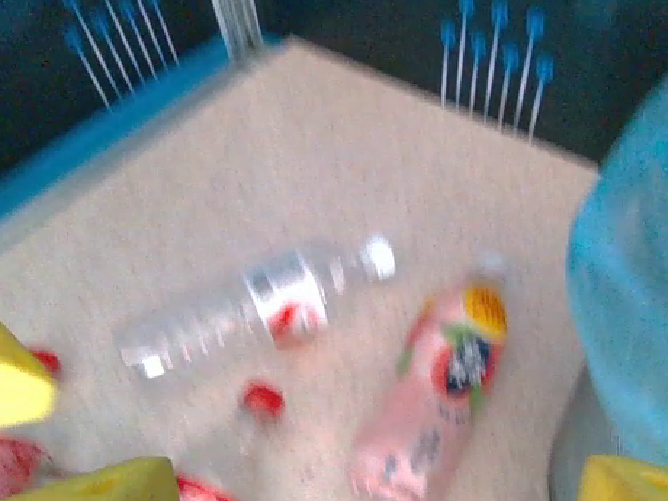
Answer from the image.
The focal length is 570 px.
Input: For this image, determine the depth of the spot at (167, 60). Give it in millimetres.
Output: 754 millimetres
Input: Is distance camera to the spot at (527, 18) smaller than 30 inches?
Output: yes
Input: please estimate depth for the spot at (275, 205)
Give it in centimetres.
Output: 58.0 centimetres
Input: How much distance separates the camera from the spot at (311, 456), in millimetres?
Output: 415 millimetres
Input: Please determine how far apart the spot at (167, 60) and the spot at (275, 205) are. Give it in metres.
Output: 0.308 metres
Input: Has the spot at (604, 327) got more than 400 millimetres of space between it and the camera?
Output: no
